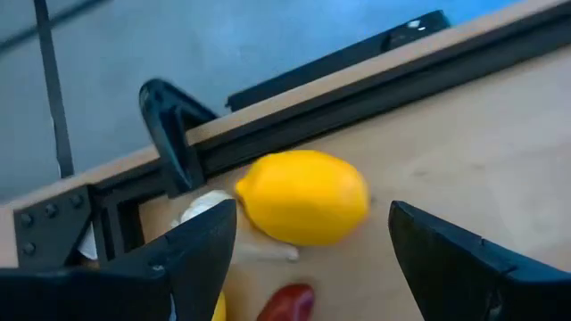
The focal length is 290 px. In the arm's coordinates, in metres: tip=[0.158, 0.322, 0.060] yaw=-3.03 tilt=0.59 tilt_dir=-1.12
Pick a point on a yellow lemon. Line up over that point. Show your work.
Yellow lemon: at (303, 196)
Going straight down, the gripper lands at: (324, 216)
Error right in the picture ≈ -0.010 m
Error up in the picture ≈ 0.010 m
Picture right, in the arm's axes = (cos(yaw), sin(yaw)) = (cos(-3.03), sin(-3.03)) = (-0.994, -0.111)
Picture up, in the arm's axes = (-sin(yaw), cos(yaw)) = (0.111, -0.994)
Move = error right * picture right + error up * picture up = -0.010 * (-0.994, -0.111) + 0.010 * (0.111, -0.994) = (0.011, -0.009) m
New position = tip + move = (0.158, 0.322) + (0.011, -0.009) = (0.169, 0.313) m
Distance to move = sqrt(0.011^2 + (-0.009)^2) = 0.014 m
Lined up to begin with (within 0.02 m)? 0.014 < 0.02, so yes
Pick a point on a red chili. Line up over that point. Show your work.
Red chili: at (285, 302)
Going straight down, the gripper lands at: (324, 216)
Error right in the picture ≈ -0.024 m
Error up in the picture ≈ -0.047 m
Picture right, in the arm's axes = (cos(yaw), sin(yaw)) = (cos(-3.03), sin(-3.03)) = (-0.994, -0.111)
Picture up, in the arm's axes = (-sin(yaw), cos(yaw)) = (0.111, -0.994)
Move = error right * picture right + error up * picture up = -0.024 * (-0.994, -0.111) + (-0.047) * (0.111, -0.994) = (0.019, 0.049) m
New position = tip + move = (0.158, 0.322) + (0.019, 0.049) = (0.177, 0.371) m
Distance to move = sqrt(0.019^2 + 0.049^2) = 0.053 m
Lined up to begin with (within 0.02 m)? 0.053 >= 0.02, so no
